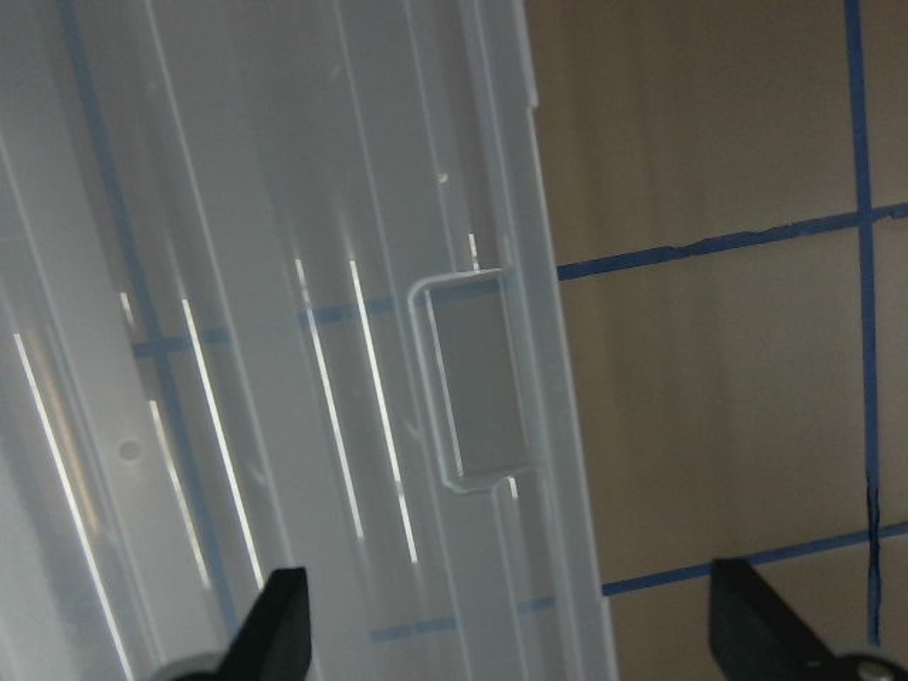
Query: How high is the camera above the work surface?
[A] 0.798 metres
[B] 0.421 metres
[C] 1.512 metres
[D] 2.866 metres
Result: [B]
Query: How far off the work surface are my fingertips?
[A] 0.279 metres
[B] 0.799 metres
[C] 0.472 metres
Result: [A]
